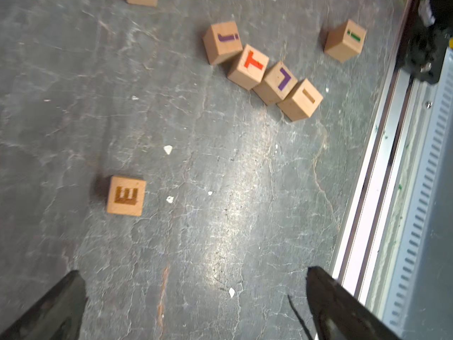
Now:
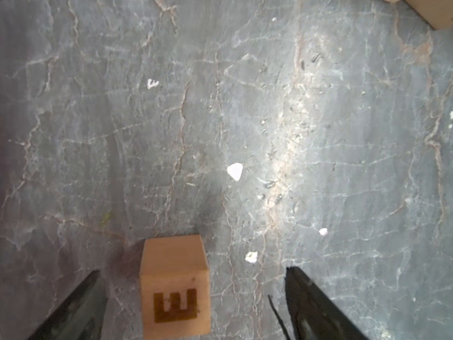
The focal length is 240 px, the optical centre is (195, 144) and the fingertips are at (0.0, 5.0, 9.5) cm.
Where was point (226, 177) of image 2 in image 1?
[163, 151]
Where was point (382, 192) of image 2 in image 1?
[242, 177]
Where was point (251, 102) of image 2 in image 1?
[180, 117]
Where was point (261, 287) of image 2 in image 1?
[173, 219]
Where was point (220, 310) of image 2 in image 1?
[147, 229]
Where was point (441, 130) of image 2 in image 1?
[271, 152]
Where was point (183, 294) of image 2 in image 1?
[131, 190]
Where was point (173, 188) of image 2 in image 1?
[135, 150]
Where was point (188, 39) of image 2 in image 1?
[155, 83]
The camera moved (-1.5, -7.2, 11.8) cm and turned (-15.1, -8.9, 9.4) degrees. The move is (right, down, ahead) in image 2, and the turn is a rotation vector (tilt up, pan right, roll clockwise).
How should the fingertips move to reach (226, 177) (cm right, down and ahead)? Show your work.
Same point in image 1: (163, 151)
Lens distortion: small
Corrected for the turn = (163, 151) rotated by (15.1, 8.9, -9.4) degrees = (196, 89)
Shift in y = 89 − 177 = -88 px
Pixels from centre = 89 − 144 = -55 px
Depth = (focal length × move down − pixels from centre × move ahead) ÷ shift = (240 × (-7.2) − (-55) × 11.8) ÷ (-88) = (-1728 − (-649)) ÷ (-88) = -1079 ÷ (-88) = 12.3 cm
Right of the camera = (x − centre x) × depth ÷ focal length = (226 − 195) × 12.3 ÷ 240 = 1.6 cm
Down from the camera = (y − centre y) × depth ÷ focal length = (177 − 144) × 12.3 ÷ 240 = 1.7 cm
Offset = (right, down, depth) − fingertips = (1.6, 1.7, 12.3) − (0.0, 5.0, 9.5) = (1.6, -3.3, 2.8) cm
Would closing now pinch that exact spot? no
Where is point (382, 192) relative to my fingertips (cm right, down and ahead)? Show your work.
Same point in image 1: (242, 177)
Lens distortion: small
Corrected for the turn = (242, 177) rotated by (15.1, 8.9, -9.4) degrees = (282, 102)
Shift in x = 282 − 382 = -100 px
Pixels from centre = 282 − 195 = 87 px
Depth = (focal length × move right − pixels from centre × move ahead) ÷ shift = (240 × (-1.5) − 87 × 11.8) ÷ (-100) = (-360 − 1026.6) ÷ (-100) = -1386.6 ÷ (-100) = 13.9 cm
Right of the camera ≈ 10.9 cm
Down from the camera ≈ 2.6 cm
Offset = (right, down, depth) − fingertips = (10.9, 2.6, 13.9) − (0.0, 5.0, 9.5) = (10.9, -2.4, 4.4) cm
Would closing now pinch that exact spot? no
